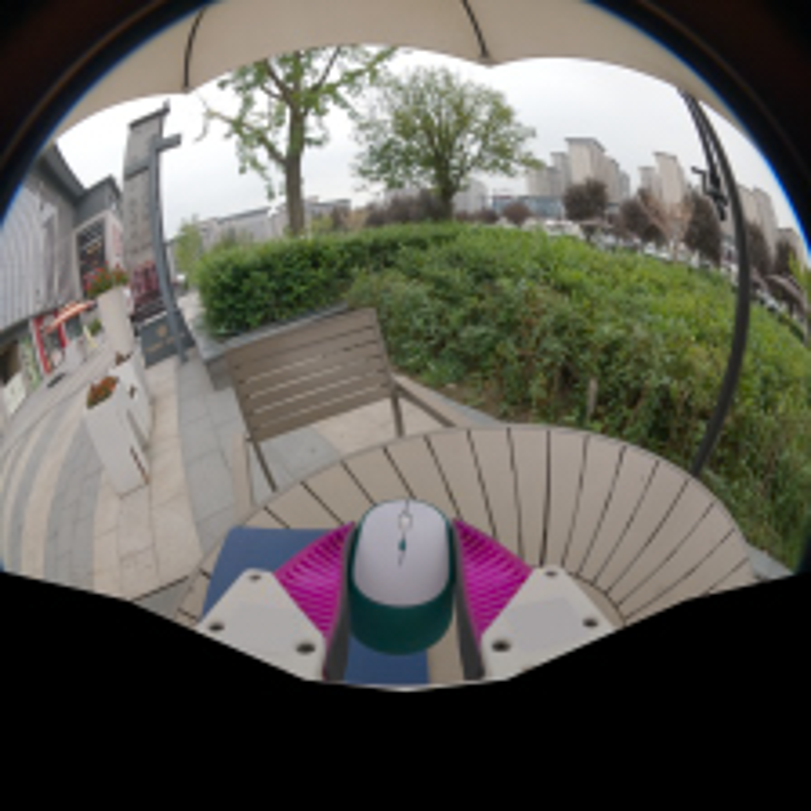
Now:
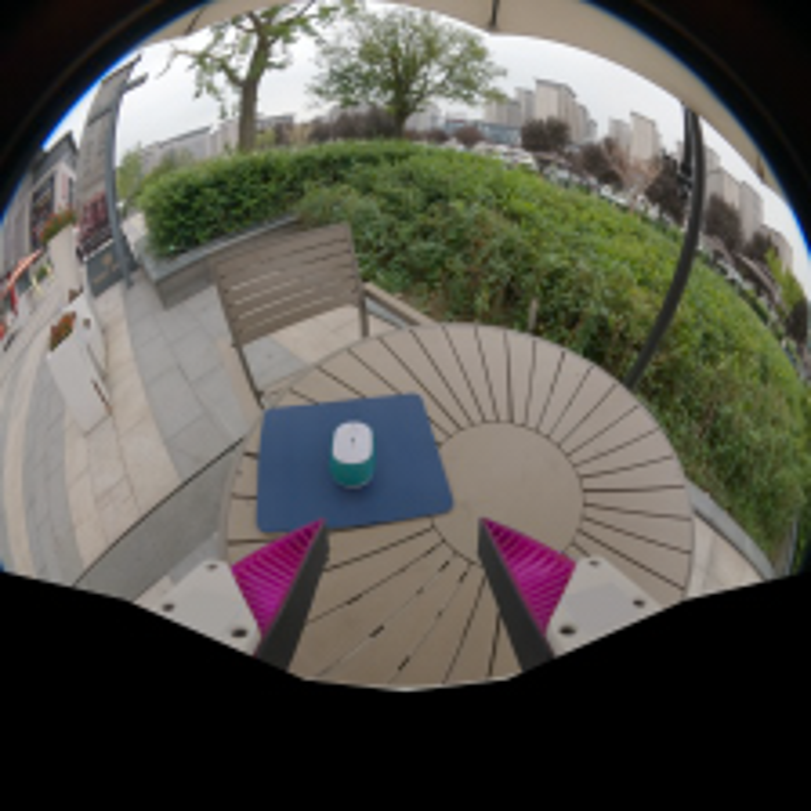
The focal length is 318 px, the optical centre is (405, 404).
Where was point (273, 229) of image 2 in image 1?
[326, 317]
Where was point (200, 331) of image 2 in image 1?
hidden
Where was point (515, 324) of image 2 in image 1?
[574, 409]
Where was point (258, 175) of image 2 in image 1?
[308, 260]
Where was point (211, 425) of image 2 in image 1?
[244, 515]
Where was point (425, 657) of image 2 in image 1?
out of view
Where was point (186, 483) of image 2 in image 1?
hidden
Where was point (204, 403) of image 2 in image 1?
[240, 491]
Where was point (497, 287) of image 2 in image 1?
[553, 370]
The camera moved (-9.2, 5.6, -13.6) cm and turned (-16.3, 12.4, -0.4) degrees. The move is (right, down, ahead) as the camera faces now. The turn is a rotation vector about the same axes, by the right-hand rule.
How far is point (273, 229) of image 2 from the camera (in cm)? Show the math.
Same point in image 1: (326, 317)
Lens distortion: too large to triangulate
Depth by eye ≈ 242.3 cm
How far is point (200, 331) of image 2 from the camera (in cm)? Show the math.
Same point in image 1: hidden, so can't triangulate
Depth by eye ≈ 184.3 cm
